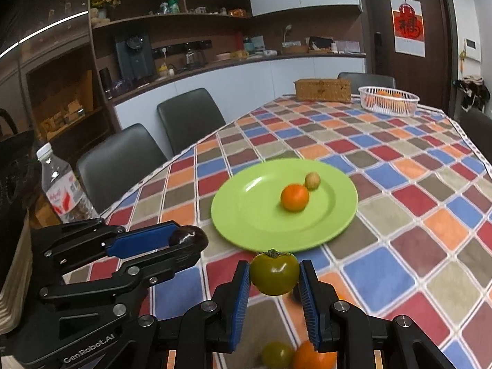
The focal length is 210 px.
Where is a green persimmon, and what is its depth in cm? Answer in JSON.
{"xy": [274, 272], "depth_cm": 10.9}
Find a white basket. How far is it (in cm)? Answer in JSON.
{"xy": [389, 100], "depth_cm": 64.5}
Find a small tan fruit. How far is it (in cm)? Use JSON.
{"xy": [312, 180], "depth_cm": 33.0}
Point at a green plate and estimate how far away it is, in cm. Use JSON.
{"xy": [251, 209], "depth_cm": 32.4}
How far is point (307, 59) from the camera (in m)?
1.58
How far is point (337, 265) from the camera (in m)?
0.23
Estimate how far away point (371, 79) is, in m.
1.00
